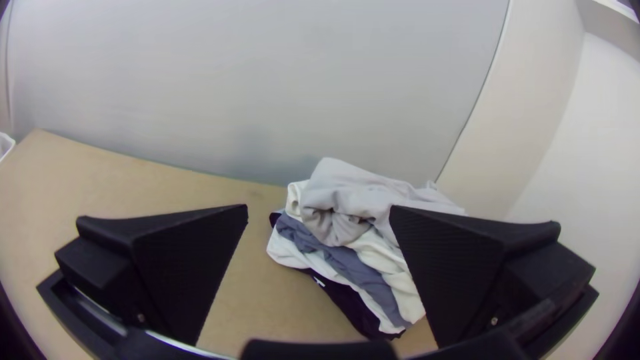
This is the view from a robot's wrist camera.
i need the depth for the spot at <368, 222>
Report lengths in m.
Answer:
0.288
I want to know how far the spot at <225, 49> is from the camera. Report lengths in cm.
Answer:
40.8
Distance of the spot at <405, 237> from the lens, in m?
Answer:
0.088
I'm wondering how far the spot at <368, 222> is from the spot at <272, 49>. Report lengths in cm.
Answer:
37.4
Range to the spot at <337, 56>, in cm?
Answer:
46.5
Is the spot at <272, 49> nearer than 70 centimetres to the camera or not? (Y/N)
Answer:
Y
